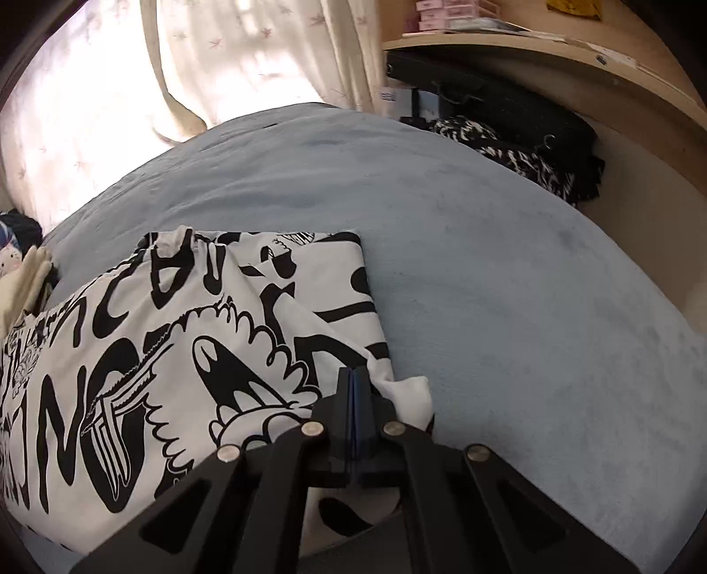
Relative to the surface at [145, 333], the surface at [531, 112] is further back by 0.280 meters.
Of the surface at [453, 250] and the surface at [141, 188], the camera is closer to the surface at [453, 250].
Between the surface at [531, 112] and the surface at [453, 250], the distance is 0.584 meters.
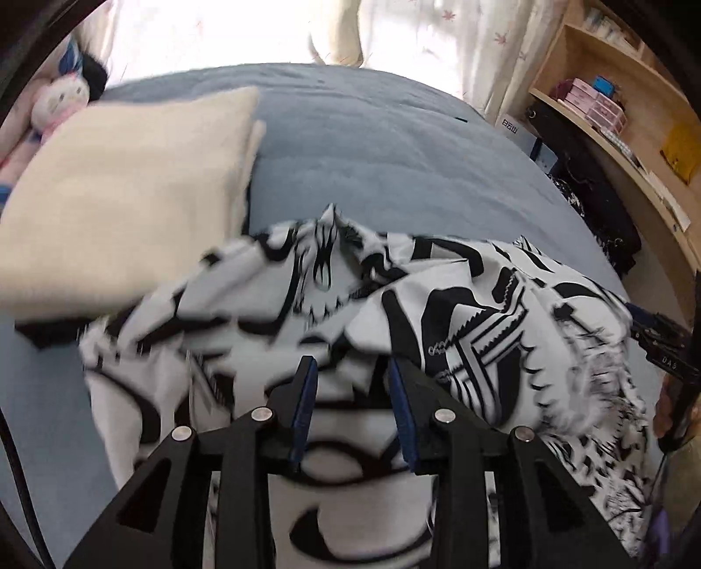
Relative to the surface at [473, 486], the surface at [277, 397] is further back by 0.041 meters.
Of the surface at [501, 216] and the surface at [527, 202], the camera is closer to the surface at [501, 216].
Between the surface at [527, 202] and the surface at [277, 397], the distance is 0.524 meters.
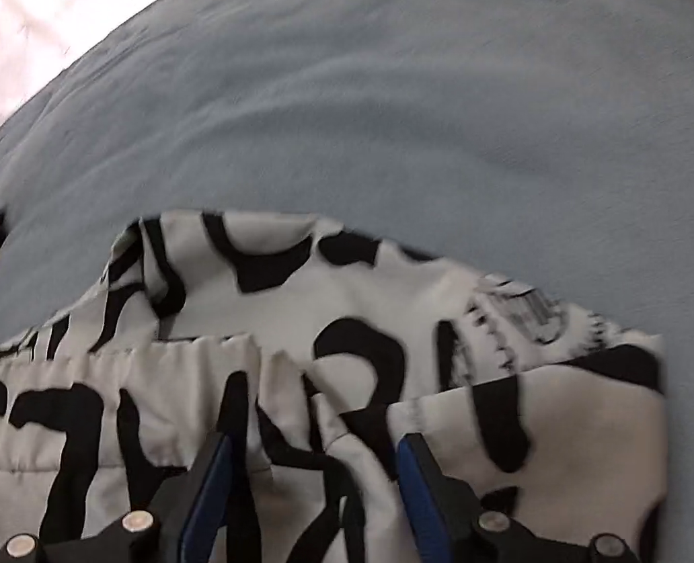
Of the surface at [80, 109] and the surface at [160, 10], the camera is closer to the surface at [80, 109].
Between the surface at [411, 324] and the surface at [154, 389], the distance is 0.099 meters.
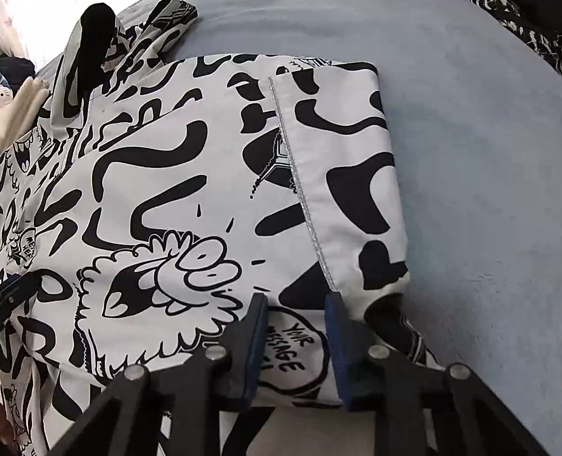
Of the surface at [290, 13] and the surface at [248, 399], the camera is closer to the surface at [248, 399].
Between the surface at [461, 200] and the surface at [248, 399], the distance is 0.139 meters.
